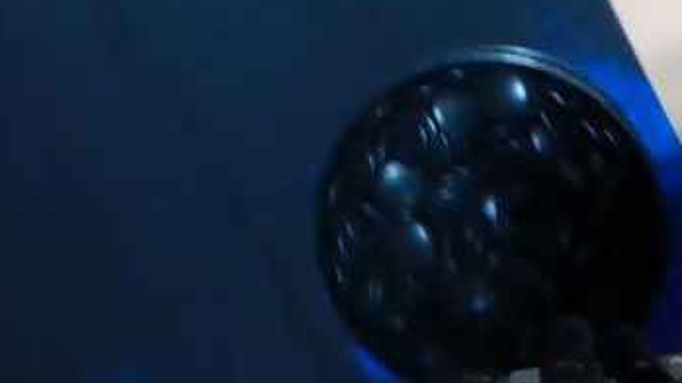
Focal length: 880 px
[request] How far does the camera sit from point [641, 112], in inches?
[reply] I'd estimate 13.6 in.
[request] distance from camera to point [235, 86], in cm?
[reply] The camera is 38.0 cm from point [235, 86].
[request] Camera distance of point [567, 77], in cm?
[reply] Depth: 30.5 cm.
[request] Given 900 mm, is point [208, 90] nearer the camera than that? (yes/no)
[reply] yes
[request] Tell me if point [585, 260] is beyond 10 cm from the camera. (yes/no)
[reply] yes
